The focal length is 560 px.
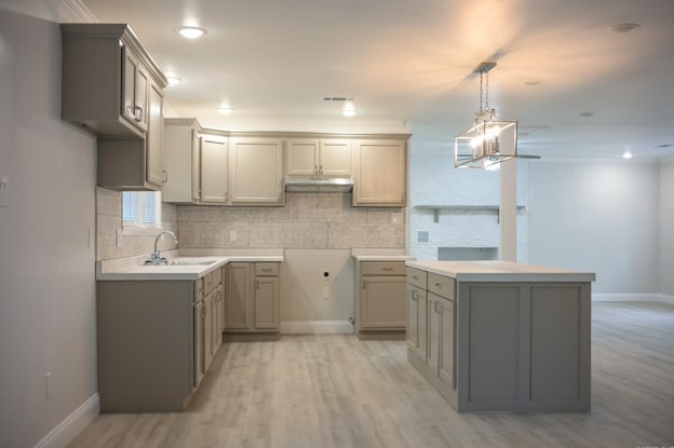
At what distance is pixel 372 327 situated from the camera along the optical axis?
5822 millimetres

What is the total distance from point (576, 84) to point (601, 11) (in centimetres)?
167

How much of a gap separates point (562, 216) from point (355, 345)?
5.33 metres

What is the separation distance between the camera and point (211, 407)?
11.8 ft

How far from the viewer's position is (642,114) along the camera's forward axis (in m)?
5.90

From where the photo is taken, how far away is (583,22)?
10.9 feet

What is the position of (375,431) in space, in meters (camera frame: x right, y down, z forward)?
(0.22, 1.18, 3.16)

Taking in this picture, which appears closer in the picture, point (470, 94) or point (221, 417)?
point (221, 417)

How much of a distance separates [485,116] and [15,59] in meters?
3.01

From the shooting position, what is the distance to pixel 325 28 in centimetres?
348

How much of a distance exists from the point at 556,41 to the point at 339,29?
4.72 ft

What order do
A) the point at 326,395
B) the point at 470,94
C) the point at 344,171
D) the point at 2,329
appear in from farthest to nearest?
the point at 344,171, the point at 470,94, the point at 326,395, the point at 2,329

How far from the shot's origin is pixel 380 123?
641cm

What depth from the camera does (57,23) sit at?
2877 mm

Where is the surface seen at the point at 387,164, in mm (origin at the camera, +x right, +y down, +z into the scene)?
(557, -658, 6175)

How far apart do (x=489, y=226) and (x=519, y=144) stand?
6.64ft

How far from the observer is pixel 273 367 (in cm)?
468

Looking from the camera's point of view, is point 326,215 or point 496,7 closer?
point 496,7

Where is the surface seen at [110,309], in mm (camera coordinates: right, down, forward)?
(-1409, 531, 3463)

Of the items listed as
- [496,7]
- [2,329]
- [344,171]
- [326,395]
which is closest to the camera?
[2,329]

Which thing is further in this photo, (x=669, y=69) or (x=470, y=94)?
(x=470, y=94)

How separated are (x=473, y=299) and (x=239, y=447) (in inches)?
63.7

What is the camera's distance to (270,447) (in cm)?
291
